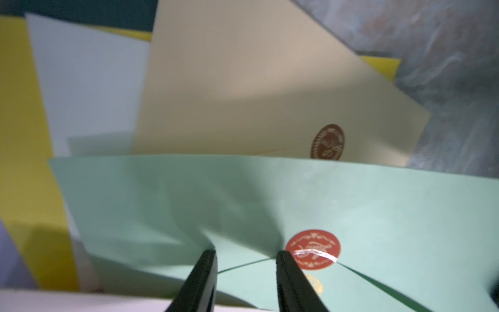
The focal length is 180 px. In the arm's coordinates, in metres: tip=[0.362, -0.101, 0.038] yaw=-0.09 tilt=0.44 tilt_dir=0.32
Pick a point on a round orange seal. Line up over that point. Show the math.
Round orange seal: at (317, 239)
Going straight down, the gripper lands at: (239, 243)
Error right in the image ≈ 0.050 m
Error up in the image ≈ -0.005 m (measured parallel to the ground, though from here the point appears above the landing spot)
Image right, in the arm's axes = (cos(yaw), sin(yaw)) = (cos(-0.09), sin(-0.09)) = (0.996, -0.090)
Image up, in the arm's axes = (-sin(yaw), cos(yaw)) = (0.090, 0.996)
Move = error right · image right + error up · image up = 0.050 · (0.996, -0.090) + (-0.005) · (0.090, 0.996) = (0.049, -0.009) m
Goal = tip + move = (0.362, -0.101) + (0.049, -0.009) = (0.411, -0.110) m
Distance to move = √(0.049² + (-0.009)²) = 0.050 m
Already lined up (within 0.02 m)? 0.050 ≥ 0.02, so no
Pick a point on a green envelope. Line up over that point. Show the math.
Green envelope: at (413, 223)
Going straight down, the gripper lands at: (239, 243)
Error right in the image ≈ 0.097 m
Error up in the image ≈ 0.010 m
Image right, in the arm's axes = (cos(yaw), sin(yaw)) = (cos(-0.09), sin(-0.09)) = (0.996, -0.090)
Image up, in the arm's axes = (-sin(yaw), cos(yaw)) = (0.090, 0.996)
Move = error right · image right + error up · image up = 0.097 · (0.996, -0.090) + 0.010 · (0.090, 0.996) = (0.098, 0.001) m
Goal = tip + move = (0.362, -0.101) + (0.098, 0.001) = (0.460, -0.100) m
Distance to move = √(0.098² + 0.001²) = 0.098 m
Already lined up (within 0.02 m)? 0.098 ≥ 0.02, so no
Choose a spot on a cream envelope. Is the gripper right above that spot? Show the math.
Cream envelope: at (252, 77)
Going straight down, the gripper lands at: (239, 243)
Error right in the image ≈ 0.011 m
Error up in the image ≈ 0.087 m
Image right, in the arm's axes = (cos(yaw), sin(yaw)) = (cos(-0.09), sin(-0.09)) = (0.996, -0.090)
Image up, in the arm's axes = (-sin(yaw), cos(yaw)) = (0.090, 0.996)
Move = error right · image right + error up · image up = 0.011 · (0.996, -0.090) + 0.087 · (0.090, 0.996) = (0.019, 0.086) m
Goal = tip + move = (0.362, -0.101) + (0.019, 0.086) = (0.381, -0.015) m
Distance to move = √(0.019² + 0.086²) = 0.088 m
Lined up (within 0.02 m)? 0.088 ≥ 0.02, so no
